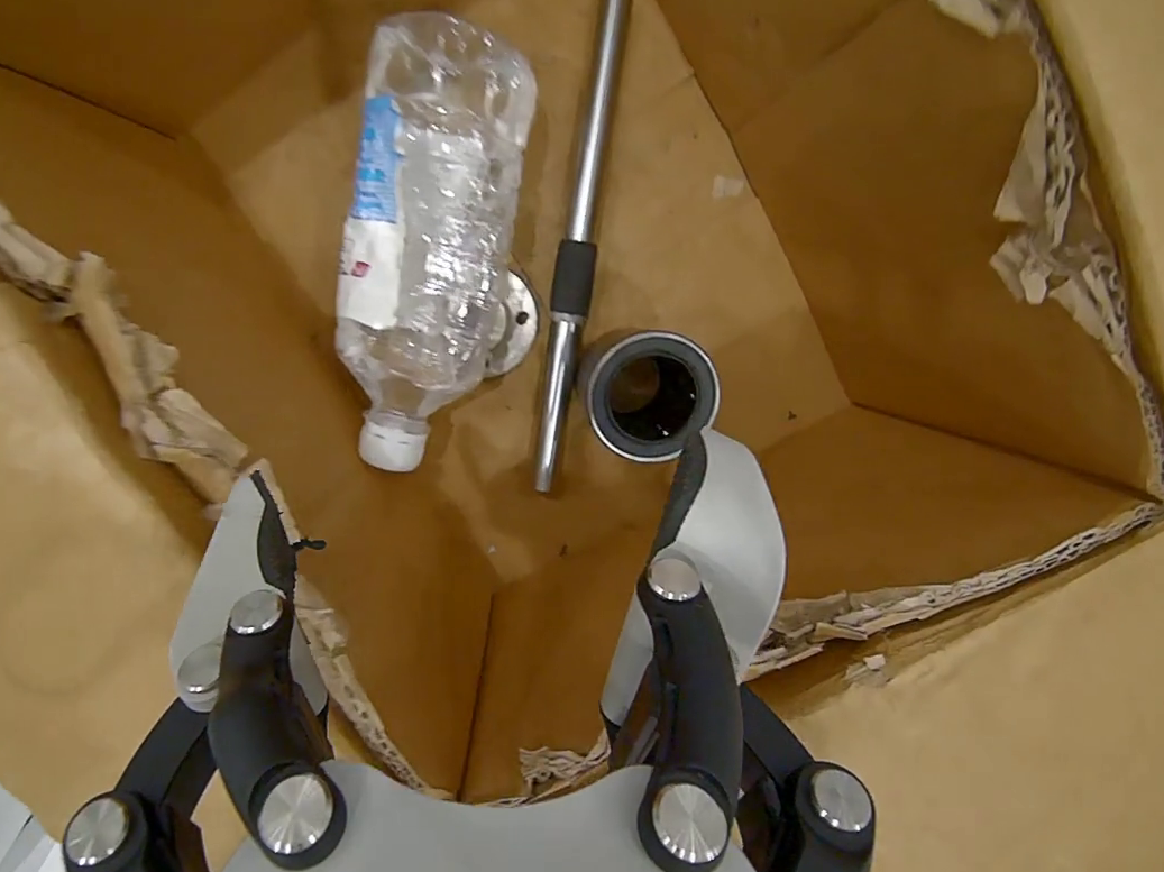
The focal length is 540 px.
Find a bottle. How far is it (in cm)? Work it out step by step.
Position in the image: (447, 90)
Edge pixels: (396, 470), (460, 20)
Span in the image = sqrt((460 - 396)**2 + (470 - 20)**2) = 455 px
Actual span ~ 18.2 cm
Distance from the camera = focal length * actual span / span in the image = 540 * 18.2 / 455 = 21.6 cm
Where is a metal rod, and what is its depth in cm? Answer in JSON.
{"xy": [571, 292], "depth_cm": 24.8}
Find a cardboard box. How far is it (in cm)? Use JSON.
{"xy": [855, 189], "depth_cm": 17.4}
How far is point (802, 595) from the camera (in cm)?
17.5
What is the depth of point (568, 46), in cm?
23.4
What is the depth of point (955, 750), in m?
0.138
